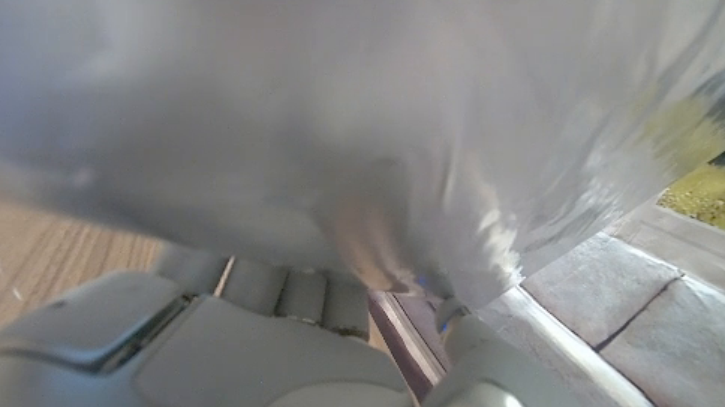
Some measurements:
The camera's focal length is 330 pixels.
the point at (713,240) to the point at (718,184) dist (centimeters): 7
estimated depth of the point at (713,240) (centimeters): 43
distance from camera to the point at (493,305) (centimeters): 50
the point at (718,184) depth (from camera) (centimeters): 45
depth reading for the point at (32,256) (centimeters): 15
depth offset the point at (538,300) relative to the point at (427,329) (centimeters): -8
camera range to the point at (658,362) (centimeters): 40
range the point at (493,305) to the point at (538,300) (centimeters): 6
